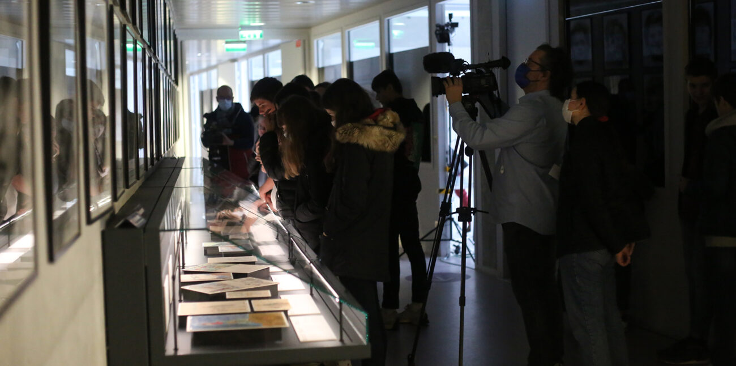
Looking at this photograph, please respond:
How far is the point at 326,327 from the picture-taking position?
1873 millimetres

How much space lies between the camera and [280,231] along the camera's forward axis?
209 centimetres

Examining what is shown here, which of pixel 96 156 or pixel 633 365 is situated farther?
pixel 633 365

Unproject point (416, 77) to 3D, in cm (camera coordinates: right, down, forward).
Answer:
(56, -122, 838)

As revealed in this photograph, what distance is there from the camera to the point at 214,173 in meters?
3.90

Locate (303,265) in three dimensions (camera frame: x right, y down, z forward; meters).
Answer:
(-0.16, 0.21, 1.85)

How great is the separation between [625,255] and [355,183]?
1.17 meters

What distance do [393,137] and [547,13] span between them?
2.90 meters

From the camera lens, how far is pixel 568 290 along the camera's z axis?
3115 millimetres

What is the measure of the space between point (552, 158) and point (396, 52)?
572cm

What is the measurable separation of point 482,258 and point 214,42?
34.9ft

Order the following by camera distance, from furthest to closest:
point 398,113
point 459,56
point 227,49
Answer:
point 227,49 > point 459,56 > point 398,113

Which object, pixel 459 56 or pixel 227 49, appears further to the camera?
pixel 227 49

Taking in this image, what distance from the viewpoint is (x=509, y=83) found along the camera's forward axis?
19.7 ft

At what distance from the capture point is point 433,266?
146 inches

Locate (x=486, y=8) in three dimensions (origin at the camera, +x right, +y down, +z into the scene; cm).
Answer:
(101, -149, 617)

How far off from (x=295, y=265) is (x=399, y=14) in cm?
723

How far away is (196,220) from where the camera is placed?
177cm

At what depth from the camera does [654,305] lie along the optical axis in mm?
4527

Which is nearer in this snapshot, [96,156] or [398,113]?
[96,156]

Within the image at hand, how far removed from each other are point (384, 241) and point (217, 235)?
152 centimetres

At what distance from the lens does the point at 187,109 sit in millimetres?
14000

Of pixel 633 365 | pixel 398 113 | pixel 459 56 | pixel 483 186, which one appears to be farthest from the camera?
pixel 459 56
